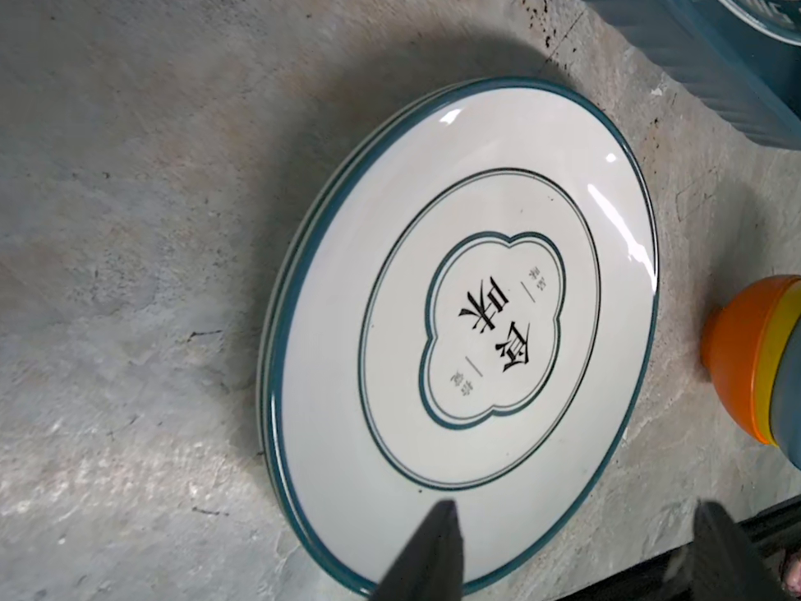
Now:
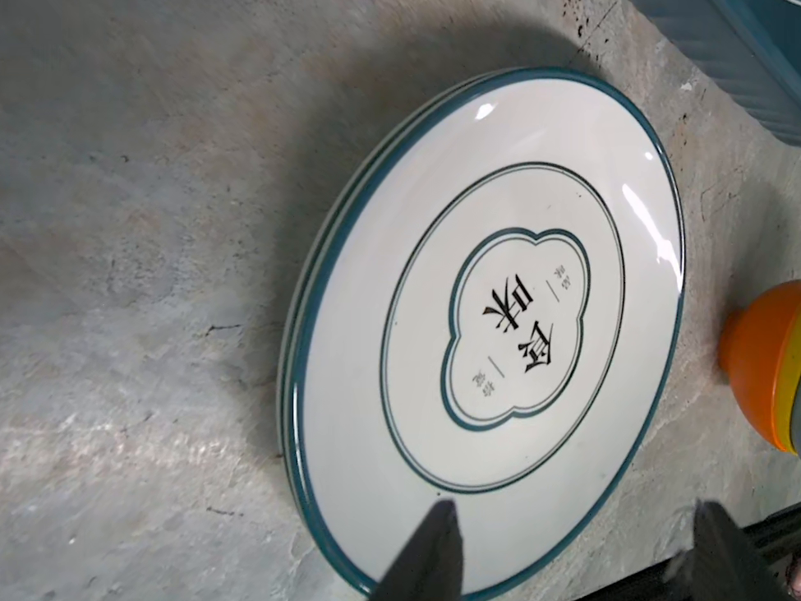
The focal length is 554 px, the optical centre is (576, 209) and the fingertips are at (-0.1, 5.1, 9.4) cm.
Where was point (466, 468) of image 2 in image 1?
[447, 465]
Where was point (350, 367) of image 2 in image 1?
[328, 369]
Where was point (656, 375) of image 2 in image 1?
[634, 372]
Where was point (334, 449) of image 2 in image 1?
[315, 449]
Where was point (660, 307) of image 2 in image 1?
[635, 306]
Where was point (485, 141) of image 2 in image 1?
[454, 149]
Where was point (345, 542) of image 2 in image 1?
[330, 540]
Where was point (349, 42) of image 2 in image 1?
[320, 58]
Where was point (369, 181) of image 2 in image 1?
[339, 190]
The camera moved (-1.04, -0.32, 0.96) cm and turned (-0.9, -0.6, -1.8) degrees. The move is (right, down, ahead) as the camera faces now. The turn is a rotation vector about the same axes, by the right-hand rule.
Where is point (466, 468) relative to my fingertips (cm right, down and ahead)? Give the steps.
Match in image 1: (447, 465)
Lens distortion: small
Without the rotation = (447, 465) rotated by (0.9, 0.6, 1.8) degrees = (446, 450)
Shift in x = 446 - 466 = -20 px
Pixels from centre = 446 - 576 = -130 px
Depth = (focal length * move right - pixels from centre * move ahead) / shift = (554 * (-1.04) - (-130) * 0.96) / (-20) = (-576.16 - (-124.8)) / (-20) = -451.36 / (-20) = 22.6 cm
Right of the camera: about -4.5 cm
Down from the camera: about 9.8 cm
Offset = (right, down, depth) - fingertips = (-4.5, 9.8, 22.6) - (-0.1, 5.1, 9.4) = (-4.4, 4.7, 13.2) cm
If I closed now, would that point be between the fingertips? no
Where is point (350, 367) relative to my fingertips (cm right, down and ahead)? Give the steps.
Match in image 1: (328, 369)
Lens distortion: small
Without the rotation = (328, 369) rotated by (0.9, 0.6, 1.8) degrees = (331, 351)
Shift in x = 331 - 350 = -19 px
Pixels from centre = 331 - 576 = -245 px
Depth = (focal length * move right - pixels from centre * move ahead) / shift = (554 * (-1.04) - (-245) * 0.96) / (-19) = (-576.16 - (-235.2)) / (-19) = -340.96 / (-19) = 17.9 cm
Right of the camera: about -7.3 cm
Down from the camera: about 4.8 cm
Offset = (right, down, depth) - fingertips = (-7.3, 4.8, 17.9) - (-0.1, 5.1, 9.4) = (-7.2, -0.3, 8.5) cm
If I closed now, would that point be between the fingertips? no
